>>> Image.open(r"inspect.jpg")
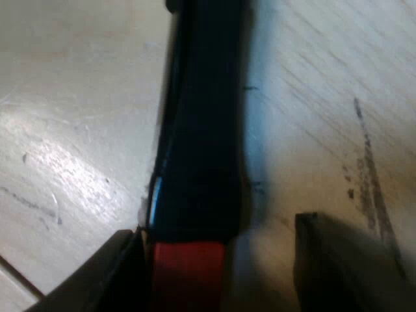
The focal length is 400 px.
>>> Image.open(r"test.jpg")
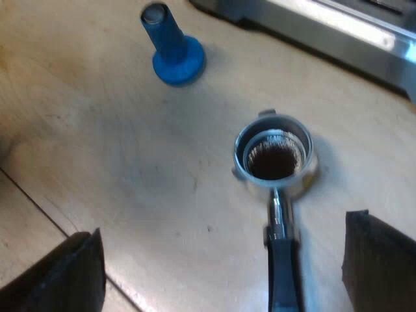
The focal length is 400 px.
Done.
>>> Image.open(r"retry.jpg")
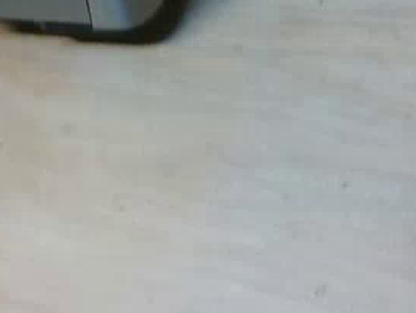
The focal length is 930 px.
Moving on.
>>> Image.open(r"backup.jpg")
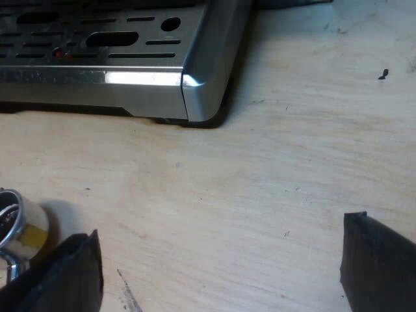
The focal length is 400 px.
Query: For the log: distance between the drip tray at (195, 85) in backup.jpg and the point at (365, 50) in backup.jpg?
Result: Around 0.16 m, point to point.
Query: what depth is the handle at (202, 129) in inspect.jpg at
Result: Its depth is about 0.11 m.
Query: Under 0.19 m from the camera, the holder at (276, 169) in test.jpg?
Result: no
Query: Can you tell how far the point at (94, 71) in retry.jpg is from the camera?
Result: About 0.36 m from the camera.
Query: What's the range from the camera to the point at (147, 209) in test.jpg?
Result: Depth: 0.34 m.
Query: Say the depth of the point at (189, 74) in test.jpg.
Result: Approximately 0.37 m.
